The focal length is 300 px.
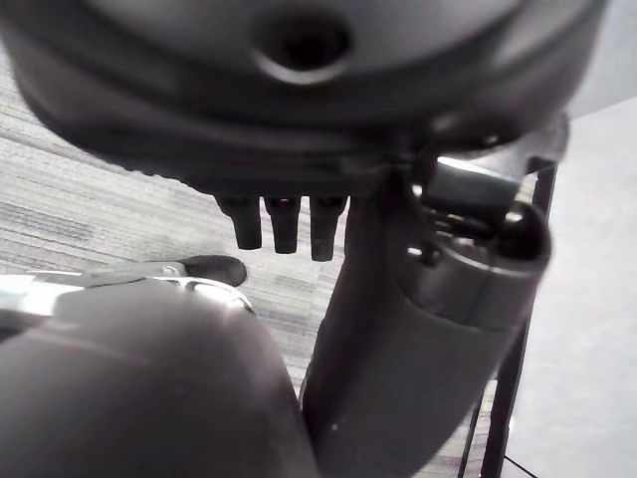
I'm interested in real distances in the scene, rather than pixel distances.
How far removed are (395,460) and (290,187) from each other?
6.9 cm

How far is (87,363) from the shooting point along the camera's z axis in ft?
0.236

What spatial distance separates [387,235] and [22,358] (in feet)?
0.293

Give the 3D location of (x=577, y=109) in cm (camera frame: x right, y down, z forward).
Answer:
(70.8, -38.7, 82.3)

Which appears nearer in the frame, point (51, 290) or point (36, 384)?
point (36, 384)

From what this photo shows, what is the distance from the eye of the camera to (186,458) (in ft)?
0.194

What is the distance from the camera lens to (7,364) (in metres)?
0.069

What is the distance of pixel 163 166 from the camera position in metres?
0.064

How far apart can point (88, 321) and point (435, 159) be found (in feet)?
0.336

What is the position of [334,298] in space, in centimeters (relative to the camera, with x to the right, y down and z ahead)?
(0.4, 1.2, 7.5)

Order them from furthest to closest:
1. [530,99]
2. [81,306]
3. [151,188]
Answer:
[151,188]
[81,306]
[530,99]

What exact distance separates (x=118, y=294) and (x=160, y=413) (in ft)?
0.215

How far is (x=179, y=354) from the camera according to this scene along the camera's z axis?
0.082 meters

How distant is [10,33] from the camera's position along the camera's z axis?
4.6 centimetres

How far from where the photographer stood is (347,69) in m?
0.043

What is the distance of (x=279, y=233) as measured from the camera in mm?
150

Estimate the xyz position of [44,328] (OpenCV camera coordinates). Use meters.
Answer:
(-0.078, 0.022, 0.085)

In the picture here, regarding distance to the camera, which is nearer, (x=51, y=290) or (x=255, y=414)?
(x=255, y=414)

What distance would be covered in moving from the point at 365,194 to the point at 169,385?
0.210 ft

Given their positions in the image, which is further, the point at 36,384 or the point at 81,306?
the point at 81,306

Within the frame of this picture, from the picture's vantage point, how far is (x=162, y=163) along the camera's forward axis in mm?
62

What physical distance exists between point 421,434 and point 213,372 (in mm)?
54

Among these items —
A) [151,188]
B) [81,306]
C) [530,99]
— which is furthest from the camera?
[151,188]
